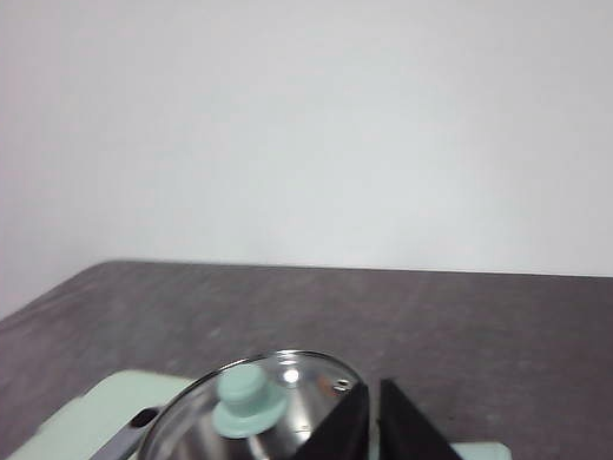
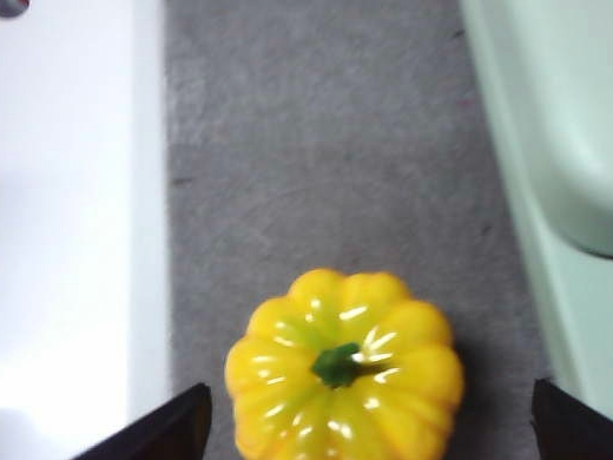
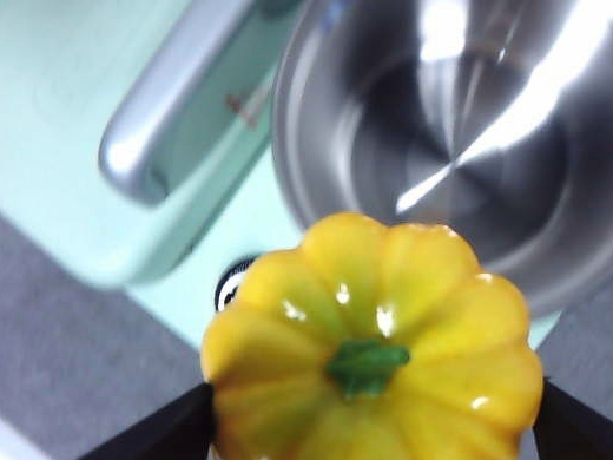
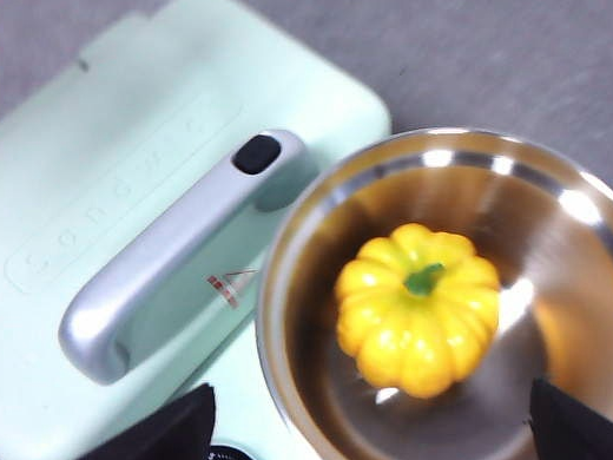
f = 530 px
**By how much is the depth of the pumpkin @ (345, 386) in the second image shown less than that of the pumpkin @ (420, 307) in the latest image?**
7.2 centimetres.

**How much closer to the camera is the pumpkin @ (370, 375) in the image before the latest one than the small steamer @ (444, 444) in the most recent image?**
14.5 centimetres.

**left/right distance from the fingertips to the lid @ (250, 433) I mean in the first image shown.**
Left by 7.6 centimetres.

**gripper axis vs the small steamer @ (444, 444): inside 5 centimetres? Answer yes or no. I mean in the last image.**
No.

